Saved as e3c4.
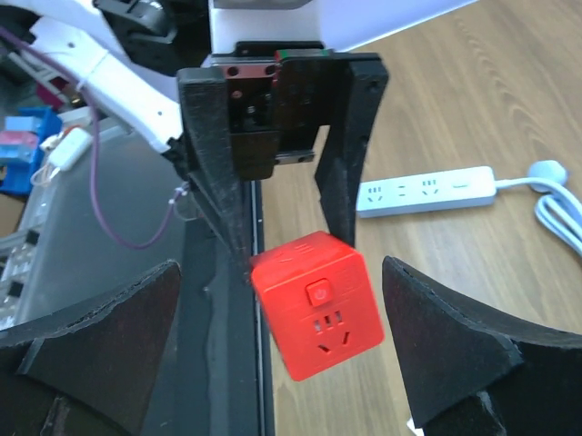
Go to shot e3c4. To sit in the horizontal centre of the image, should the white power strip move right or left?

Left.

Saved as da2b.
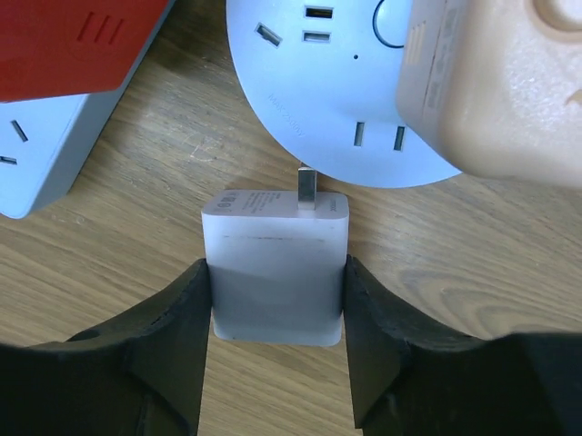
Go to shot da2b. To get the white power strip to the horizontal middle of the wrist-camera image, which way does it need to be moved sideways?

Right.

